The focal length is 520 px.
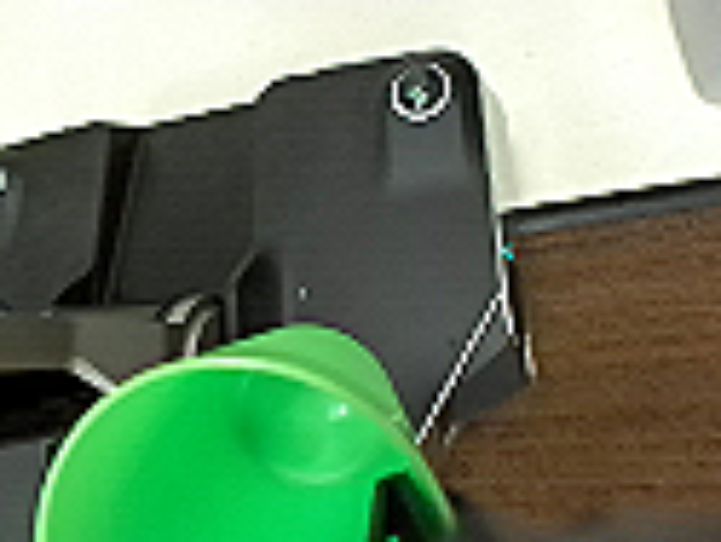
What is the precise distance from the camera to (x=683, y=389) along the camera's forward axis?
25.90 inches

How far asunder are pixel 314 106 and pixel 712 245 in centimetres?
53.9

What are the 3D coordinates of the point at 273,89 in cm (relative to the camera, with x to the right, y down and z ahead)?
(-8.9, -18.6, 52.9)

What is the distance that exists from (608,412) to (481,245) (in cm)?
35.4

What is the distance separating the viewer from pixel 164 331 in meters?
0.383

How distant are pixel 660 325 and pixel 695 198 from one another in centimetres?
17.7

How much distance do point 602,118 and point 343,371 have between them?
2.221 feet

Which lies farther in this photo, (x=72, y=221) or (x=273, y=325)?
(x=72, y=221)

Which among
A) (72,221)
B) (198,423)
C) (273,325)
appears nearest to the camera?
(198,423)

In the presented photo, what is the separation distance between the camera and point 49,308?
544 mm

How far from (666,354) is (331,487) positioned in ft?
2.057

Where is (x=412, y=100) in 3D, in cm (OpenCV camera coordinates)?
(4.7, -15.7, 48.2)

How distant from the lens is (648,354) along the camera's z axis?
0.669 m

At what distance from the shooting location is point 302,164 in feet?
1.636

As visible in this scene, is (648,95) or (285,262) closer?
(285,262)

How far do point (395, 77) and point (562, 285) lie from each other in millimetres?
385

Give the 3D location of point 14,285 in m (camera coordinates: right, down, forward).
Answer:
(-0.393, 0.017, 0.572)

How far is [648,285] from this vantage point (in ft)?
2.274

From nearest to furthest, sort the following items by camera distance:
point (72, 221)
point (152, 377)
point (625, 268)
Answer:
point (152, 377) → point (72, 221) → point (625, 268)

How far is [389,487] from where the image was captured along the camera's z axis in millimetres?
125

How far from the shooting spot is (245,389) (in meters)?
0.178

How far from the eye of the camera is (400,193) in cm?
46.7

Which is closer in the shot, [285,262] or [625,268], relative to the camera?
[285,262]
